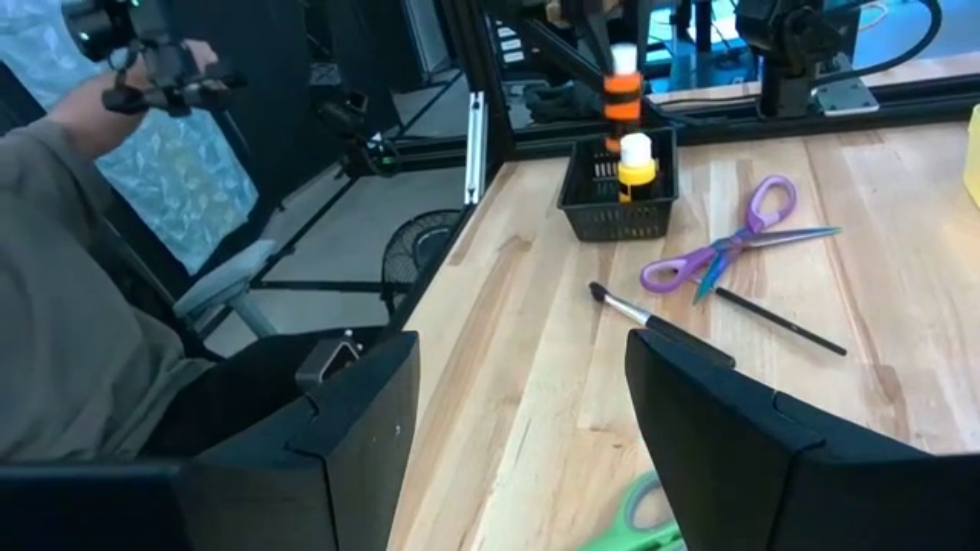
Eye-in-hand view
After a quarter turn clockwise of the image, which of the bottle at <637, 163> or the purple scissors lies closer to the left edge?
The purple scissors.
To spot the purple scissors near the beginning of an edge-to-edge sweep of the photo, should the sweep begin at the left or right edge?
Right.
When listing objects in order starting from the image's left edge, does the purple scissors come before or after the gripper?
After.
Suppose a check flags an error unless the bottle at <637, 163> sits right of the gripper from the camera's view. Would the check pass?
Yes.
